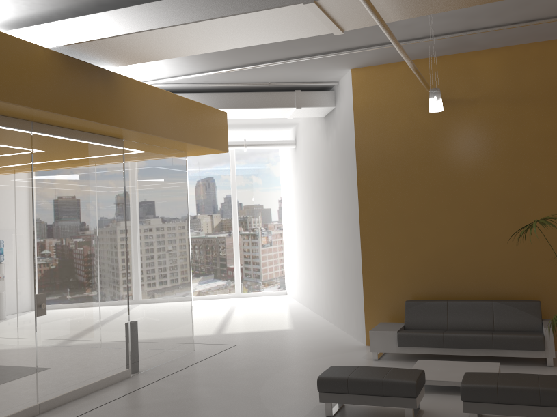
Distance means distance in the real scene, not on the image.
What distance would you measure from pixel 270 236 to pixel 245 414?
11406mm

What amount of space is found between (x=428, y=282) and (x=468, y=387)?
3829mm

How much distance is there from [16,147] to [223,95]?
4.72m

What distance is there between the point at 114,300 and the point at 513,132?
6.21m

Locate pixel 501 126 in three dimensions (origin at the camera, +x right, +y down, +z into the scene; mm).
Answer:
(3330, -1226, 9039)

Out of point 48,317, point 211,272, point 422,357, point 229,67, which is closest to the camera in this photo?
point 48,317

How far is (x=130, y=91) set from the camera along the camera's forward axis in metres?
7.82

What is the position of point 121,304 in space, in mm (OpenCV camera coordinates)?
(-2127, 1308, 8264)

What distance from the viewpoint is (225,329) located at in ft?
39.4

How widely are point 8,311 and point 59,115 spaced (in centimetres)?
217

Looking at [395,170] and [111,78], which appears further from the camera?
[395,170]

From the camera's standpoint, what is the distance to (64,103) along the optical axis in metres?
6.67

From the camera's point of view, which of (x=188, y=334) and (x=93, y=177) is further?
(x=188, y=334)

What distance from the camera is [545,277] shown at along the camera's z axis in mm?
8798

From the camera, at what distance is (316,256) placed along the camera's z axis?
1329 cm

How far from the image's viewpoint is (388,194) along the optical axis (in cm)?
965

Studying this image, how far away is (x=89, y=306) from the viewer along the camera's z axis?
764cm

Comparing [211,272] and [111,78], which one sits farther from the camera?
[211,272]

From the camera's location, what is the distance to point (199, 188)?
1750 cm

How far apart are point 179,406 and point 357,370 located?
6.77 ft

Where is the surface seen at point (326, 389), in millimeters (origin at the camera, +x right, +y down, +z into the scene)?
(483, 1828, 6170)

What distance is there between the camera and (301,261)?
15128mm

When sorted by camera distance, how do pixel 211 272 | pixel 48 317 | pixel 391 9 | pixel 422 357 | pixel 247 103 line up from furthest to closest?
1. pixel 211 272
2. pixel 247 103
3. pixel 422 357
4. pixel 48 317
5. pixel 391 9
